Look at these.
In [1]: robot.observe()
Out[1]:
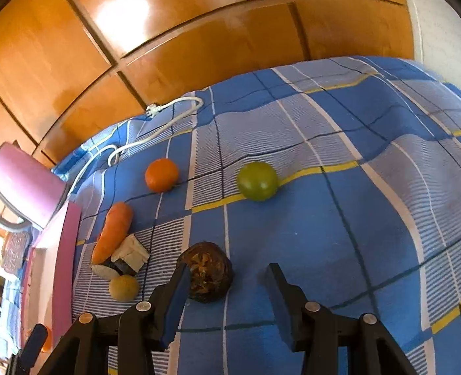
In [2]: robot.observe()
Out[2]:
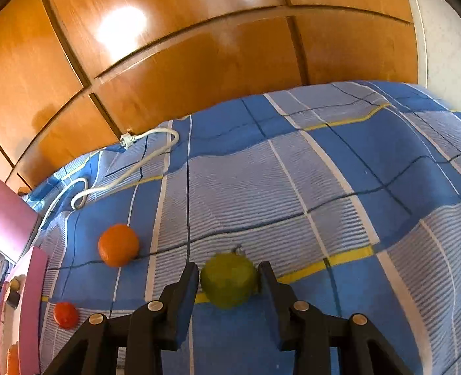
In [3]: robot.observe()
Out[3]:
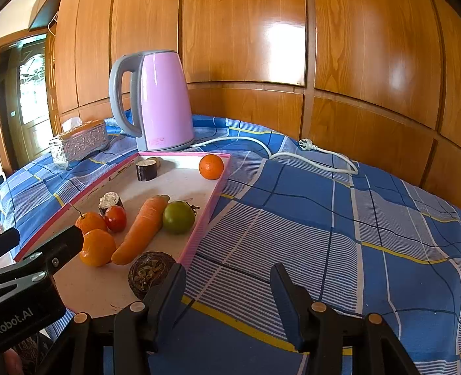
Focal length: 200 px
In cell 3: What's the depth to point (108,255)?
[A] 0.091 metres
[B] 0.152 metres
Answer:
[B]
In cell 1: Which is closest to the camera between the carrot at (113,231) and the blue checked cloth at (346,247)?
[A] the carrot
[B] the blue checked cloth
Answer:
[B]
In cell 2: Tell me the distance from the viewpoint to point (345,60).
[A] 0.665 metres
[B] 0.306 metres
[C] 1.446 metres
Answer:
[B]
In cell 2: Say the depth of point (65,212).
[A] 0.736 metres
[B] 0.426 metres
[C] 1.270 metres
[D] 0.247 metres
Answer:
[D]
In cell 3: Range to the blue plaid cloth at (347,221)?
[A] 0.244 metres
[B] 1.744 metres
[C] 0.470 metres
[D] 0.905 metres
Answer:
[A]
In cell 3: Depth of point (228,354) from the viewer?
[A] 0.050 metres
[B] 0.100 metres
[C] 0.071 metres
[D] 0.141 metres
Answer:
[B]
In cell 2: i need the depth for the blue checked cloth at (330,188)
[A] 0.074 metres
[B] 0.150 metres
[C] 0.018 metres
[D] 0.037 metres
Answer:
[B]
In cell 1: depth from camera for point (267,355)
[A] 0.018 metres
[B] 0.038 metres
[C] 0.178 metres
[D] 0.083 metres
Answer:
[D]
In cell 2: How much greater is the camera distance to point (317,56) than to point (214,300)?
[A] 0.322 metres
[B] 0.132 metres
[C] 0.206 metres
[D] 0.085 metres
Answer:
[C]
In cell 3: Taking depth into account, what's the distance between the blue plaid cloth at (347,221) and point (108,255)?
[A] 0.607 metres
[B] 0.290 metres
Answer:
[B]
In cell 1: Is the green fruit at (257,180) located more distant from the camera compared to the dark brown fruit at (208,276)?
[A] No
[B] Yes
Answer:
[B]
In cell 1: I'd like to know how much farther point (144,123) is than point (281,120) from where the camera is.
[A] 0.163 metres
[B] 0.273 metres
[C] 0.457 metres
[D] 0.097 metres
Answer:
[A]
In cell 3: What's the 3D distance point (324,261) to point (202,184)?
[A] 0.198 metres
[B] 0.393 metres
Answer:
[A]
